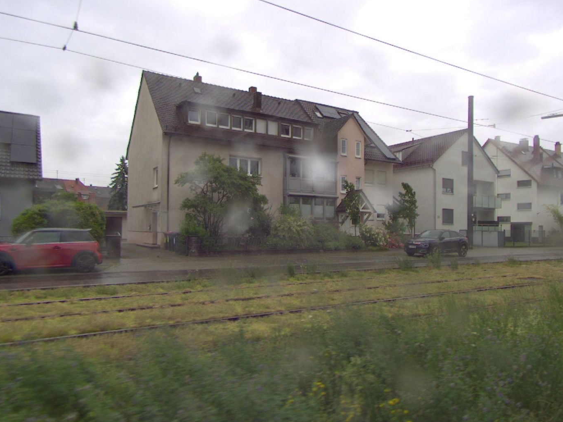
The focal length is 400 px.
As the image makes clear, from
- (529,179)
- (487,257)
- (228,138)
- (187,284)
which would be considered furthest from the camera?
(529,179)

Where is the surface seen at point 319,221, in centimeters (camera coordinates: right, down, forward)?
(250, 66, 2698)

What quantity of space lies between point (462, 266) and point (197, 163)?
1619 centimetres

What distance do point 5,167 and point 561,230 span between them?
48.2 meters

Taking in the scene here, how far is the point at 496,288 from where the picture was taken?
10.1 metres

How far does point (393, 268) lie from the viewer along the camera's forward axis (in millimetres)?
14382

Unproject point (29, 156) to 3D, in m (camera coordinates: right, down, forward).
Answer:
(-13.07, -2.71, 20.22)

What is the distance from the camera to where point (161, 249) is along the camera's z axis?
2158 cm

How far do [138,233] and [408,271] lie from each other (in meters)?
20.7

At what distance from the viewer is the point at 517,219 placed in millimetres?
48962

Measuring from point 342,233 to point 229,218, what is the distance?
834 centimetres

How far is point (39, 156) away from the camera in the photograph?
20.9 metres

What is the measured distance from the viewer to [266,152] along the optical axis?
28.1 m

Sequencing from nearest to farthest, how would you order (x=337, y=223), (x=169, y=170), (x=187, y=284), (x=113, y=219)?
(x=187, y=284) < (x=169, y=170) < (x=337, y=223) < (x=113, y=219)

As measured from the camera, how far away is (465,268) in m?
14.6

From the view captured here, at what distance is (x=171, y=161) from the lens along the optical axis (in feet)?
80.0

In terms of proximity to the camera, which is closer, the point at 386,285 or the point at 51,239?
the point at 386,285

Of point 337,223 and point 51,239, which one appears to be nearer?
point 51,239

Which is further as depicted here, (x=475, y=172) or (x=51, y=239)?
(x=475, y=172)

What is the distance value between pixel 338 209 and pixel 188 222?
13596mm

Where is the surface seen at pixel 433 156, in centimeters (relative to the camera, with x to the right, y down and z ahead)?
(1416, -496, 3889)

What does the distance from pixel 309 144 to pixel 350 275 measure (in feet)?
61.5

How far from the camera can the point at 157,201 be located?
79.1 feet
